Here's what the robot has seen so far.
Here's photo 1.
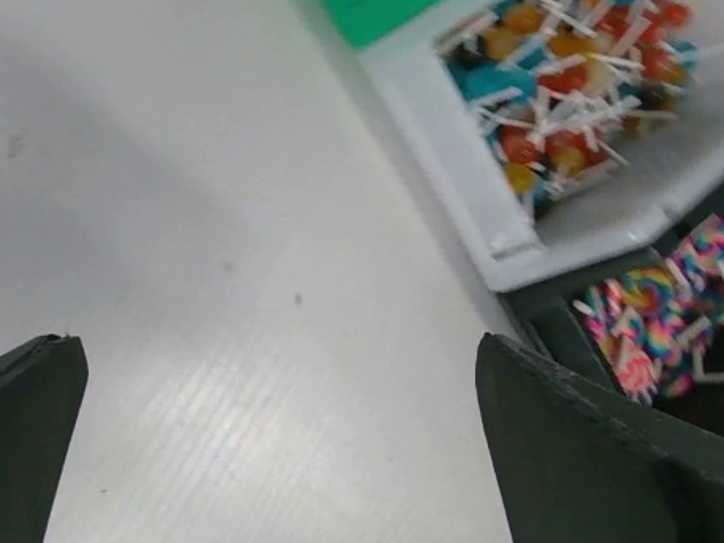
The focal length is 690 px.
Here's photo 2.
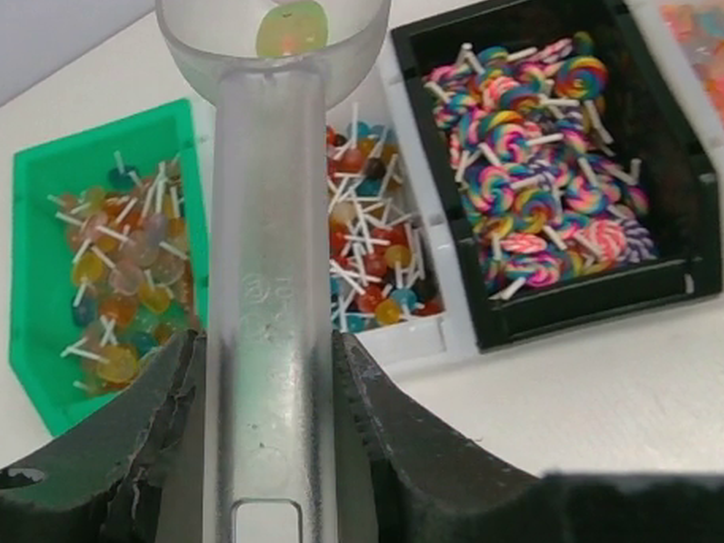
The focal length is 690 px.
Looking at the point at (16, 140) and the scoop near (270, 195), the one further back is the point at (16, 140).
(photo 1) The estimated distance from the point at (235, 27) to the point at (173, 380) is 6.0 inches.
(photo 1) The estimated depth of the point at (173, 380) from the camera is 11.3 inches.
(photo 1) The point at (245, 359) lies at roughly 11.7 inches from the camera.
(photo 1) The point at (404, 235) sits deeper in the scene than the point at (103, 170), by 2.2 inches.
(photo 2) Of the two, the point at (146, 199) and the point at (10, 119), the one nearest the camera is the point at (146, 199).
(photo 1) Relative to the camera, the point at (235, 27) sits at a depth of 11.4 inches.
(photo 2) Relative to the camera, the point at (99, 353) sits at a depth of 16.1 inches.
